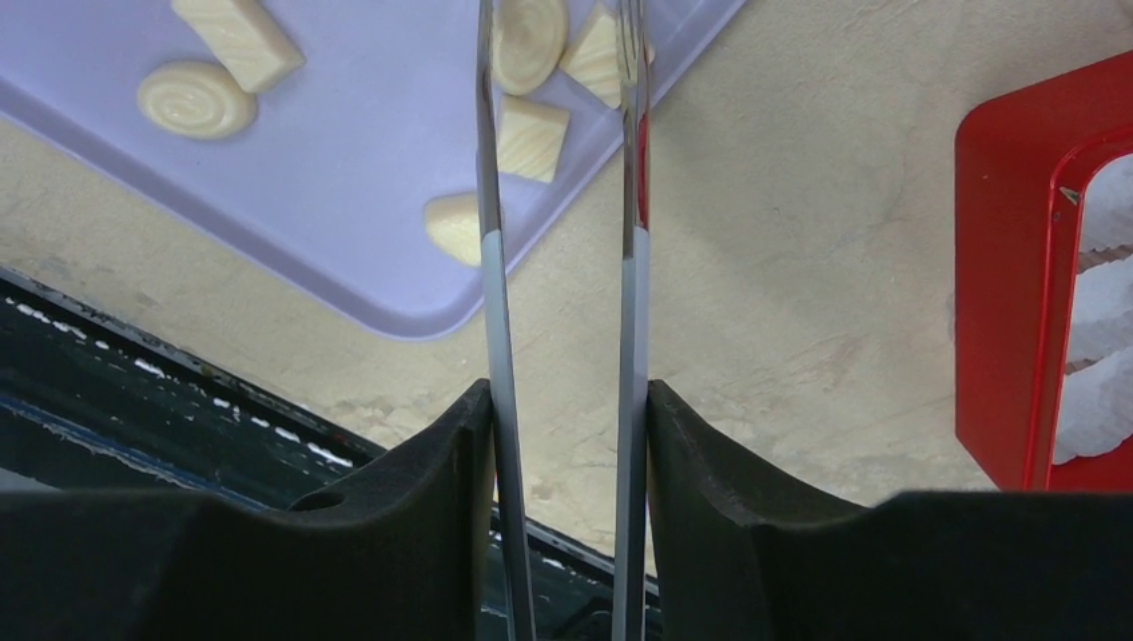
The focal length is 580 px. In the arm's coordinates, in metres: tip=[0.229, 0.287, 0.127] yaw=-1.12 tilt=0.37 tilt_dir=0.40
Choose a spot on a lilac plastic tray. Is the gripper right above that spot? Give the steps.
Lilac plastic tray: pixel (309, 190)
Where the gripper would land: (568, 228)
Offset right in the picture ≈ -0.105 m
Offset up in the picture ≈ 0.019 m
Picture right, in the arm's axes = (cos(yaw), sin(yaw)) = (cos(-1.12), sin(-1.12)) = (0.436, -0.900)
Picture up, in the arm's axes = (-sin(yaw), cos(yaw)) = (0.900, 0.436)
Move = offset right × picture right + offset up × picture up = -0.105 × (0.436, -0.900) + 0.019 × (0.900, 0.436) = (-0.029, 0.103) m
New position = tip + move = (0.229, 0.287) + (-0.029, 0.103) = (0.200, 0.390) m
Distance to move = √((-0.029)² + 0.103²) = 0.107 m
Lined up (within 0.02 m)? 0.107 ≥ 0.02, so no
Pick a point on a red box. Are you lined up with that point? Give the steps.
Red box: pixel (1044, 134)
Where the gripper would land: (568, 228)
Offset right in the picture ≈ 0.161 m
Offset up in the picture ≈ 0.048 m
Picture right, in the arm's axes = (cos(yaw), sin(yaw)) = (cos(-1.12), sin(-1.12)) = (0.436, -0.900)
Picture up, in the arm's axes = (-sin(yaw), cos(yaw)) = (0.900, 0.436)
Move = offset right × picture right + offset up × picture up = 0.161 × (0.436, -0.900) + 0.048 × (0.900, 0.436) = (0.113, -0.124) m
New position = tip + move = (0.229, 0.287) + (0.113, -0.124) = (0.342, 0.163) m
Distance to move = √(0.113² + (-0.124)²) = 0.168 m
Lined up (within 0.02 m)? 0.168 ≥ 0.02, so no
